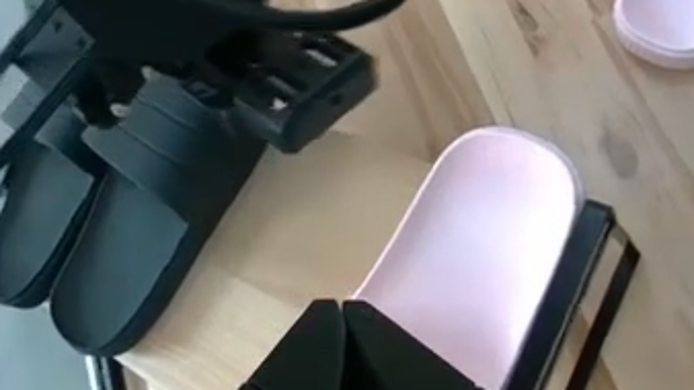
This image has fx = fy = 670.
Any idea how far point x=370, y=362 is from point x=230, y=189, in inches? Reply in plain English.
Approximately 13.6 in.
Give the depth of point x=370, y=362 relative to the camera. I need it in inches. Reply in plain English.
It's about 3.2 in away.
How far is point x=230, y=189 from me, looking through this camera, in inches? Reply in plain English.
It's about 16.4 in away.
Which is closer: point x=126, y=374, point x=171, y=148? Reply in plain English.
It's point x=171, y=148.
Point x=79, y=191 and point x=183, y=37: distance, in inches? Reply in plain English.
roughly 9.4 in
